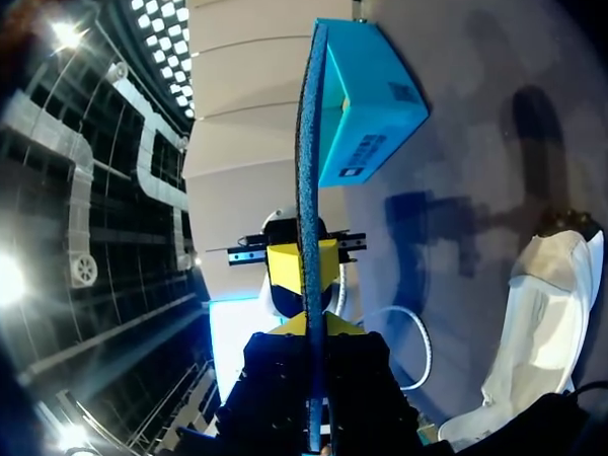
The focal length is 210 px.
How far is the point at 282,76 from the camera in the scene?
70.87 inches

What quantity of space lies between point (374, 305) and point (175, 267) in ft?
20.70

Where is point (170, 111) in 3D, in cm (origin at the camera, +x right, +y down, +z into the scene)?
(-395.2, -339.6, 467.2)

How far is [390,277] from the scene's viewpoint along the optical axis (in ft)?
1.71

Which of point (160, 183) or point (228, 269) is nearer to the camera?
point (228, 269)

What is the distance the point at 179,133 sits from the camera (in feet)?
17.60

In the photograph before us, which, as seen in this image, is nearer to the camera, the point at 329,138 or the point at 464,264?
the point at 464,264

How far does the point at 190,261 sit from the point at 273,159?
5585mm

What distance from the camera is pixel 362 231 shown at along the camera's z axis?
69.9 centimetres

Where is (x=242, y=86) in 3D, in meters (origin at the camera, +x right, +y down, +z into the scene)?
(-0.654, -1.457, 1.790)

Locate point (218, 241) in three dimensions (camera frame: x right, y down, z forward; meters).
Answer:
(-0.760, 0.117, 1.784)

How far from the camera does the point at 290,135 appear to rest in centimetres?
180.0

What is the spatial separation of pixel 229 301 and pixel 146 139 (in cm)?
516.2

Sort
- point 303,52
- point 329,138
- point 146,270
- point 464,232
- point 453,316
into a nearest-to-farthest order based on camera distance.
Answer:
point 464,232 < point 453,316 < point 329,138 < point 303,52 < point 146,270

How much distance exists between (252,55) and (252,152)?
113.8 cm

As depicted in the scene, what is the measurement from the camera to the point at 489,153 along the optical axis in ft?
0.56

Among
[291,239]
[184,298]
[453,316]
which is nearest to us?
[291,239]

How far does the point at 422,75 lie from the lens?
0.809 ft

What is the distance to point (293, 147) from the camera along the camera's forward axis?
5.729 feet

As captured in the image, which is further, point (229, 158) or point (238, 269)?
point (238, 269)

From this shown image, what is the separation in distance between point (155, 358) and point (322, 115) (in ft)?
20.18

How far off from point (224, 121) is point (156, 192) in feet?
14.21

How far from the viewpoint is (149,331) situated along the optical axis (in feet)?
12.58
